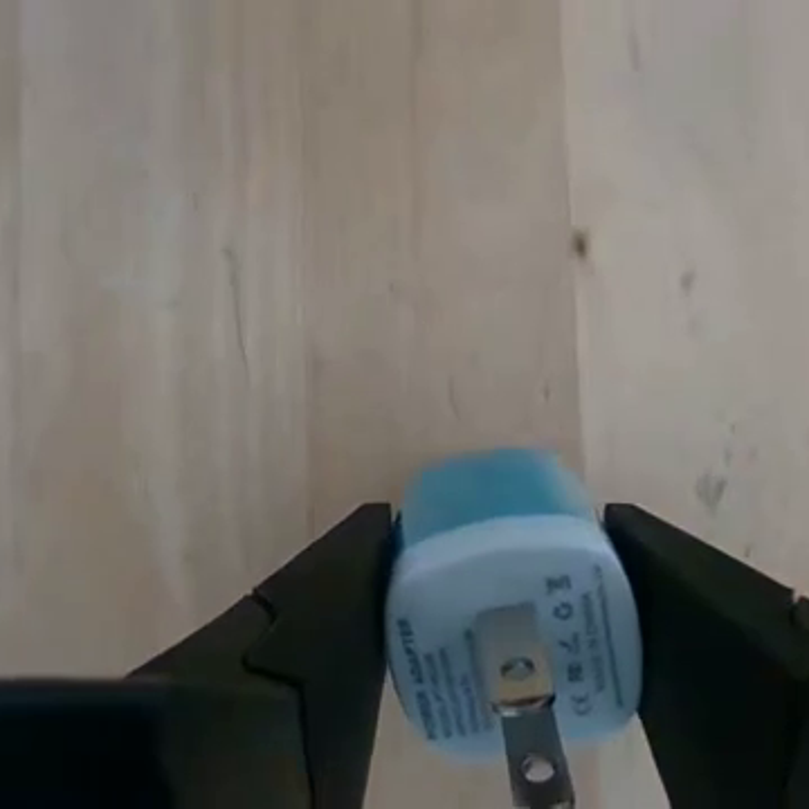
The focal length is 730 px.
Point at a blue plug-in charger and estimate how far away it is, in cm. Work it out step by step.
Pixel: (504, 547)
Edges: (387, 619), (627, 583)
Apparent size = sqrt((627 - 387)^2 + (619 - 583)^2) = 243 px
Real size ≈ 2.8 cm
Depth = focal length * real size / apparent size = 730 * 2.8 / 243 = 8.4 cm
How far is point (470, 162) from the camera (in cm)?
12.0
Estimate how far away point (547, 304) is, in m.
0.121
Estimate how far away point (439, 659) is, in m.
0.086
